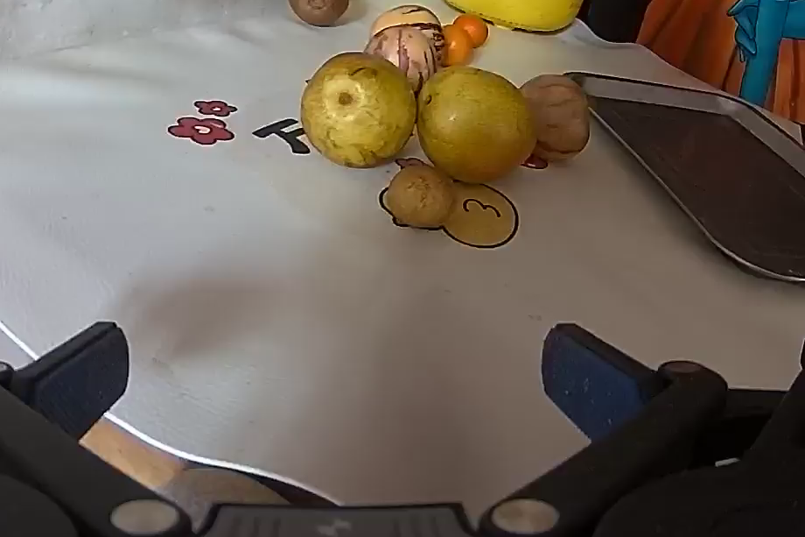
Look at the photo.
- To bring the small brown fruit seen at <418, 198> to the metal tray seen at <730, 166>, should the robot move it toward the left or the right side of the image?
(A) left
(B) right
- B
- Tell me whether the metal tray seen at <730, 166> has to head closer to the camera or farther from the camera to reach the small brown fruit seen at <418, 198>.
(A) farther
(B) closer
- B
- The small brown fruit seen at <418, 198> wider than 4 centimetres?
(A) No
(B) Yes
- A
